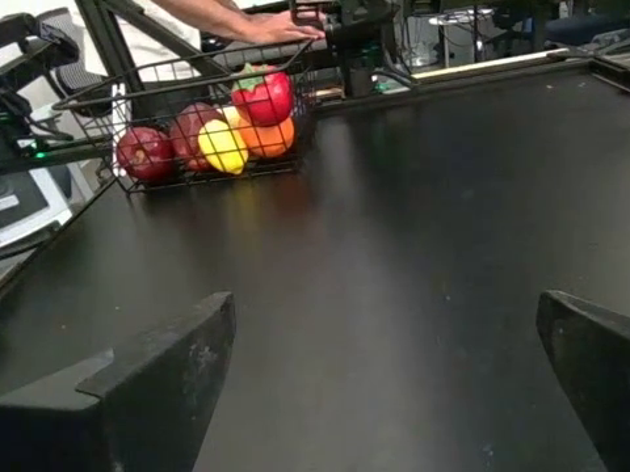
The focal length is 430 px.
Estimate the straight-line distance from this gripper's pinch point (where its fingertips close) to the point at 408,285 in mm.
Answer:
212

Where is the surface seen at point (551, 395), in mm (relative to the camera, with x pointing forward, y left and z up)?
(217, -127, -86)

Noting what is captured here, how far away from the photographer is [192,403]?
0.086 metres

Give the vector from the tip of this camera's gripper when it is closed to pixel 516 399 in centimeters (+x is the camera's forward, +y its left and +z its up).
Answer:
(11.3, -8.9, -7.0)

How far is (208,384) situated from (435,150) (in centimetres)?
45.9

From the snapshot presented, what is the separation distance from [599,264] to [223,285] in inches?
11.43

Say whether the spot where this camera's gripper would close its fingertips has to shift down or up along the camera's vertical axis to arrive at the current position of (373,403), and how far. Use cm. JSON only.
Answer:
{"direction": "down", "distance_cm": 7.6}

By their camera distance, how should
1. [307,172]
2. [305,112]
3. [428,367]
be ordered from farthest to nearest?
[305,112] → [307,172] → [428,367]

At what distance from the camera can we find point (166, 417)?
7.6 centimetres

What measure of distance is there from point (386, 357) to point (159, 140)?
16.67 inches

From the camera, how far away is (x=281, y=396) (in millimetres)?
257

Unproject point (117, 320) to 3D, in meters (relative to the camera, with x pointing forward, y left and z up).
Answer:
(0.353, 0.157, -0.068)

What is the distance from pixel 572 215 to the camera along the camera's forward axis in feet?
1.114

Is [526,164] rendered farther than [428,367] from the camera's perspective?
Yes

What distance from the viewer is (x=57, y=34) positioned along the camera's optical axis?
859 mm

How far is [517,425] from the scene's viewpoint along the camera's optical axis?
0.208m

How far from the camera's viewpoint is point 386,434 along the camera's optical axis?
0.221m

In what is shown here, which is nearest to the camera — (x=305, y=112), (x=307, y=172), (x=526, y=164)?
(x=526, y=164)

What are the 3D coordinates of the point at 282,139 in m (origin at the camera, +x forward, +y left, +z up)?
(0.523, 0.038, 0.117)

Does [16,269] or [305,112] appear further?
[305,112]

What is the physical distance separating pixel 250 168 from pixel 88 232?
0.656ft

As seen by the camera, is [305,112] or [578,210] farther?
[305,112]

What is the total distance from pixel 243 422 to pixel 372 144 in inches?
15.59

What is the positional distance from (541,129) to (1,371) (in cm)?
57.7

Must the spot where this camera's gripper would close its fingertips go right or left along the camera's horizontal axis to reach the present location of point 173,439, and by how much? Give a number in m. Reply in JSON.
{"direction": "left", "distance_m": 0.046}

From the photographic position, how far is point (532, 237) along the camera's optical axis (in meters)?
0.327

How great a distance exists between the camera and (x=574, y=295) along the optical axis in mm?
269
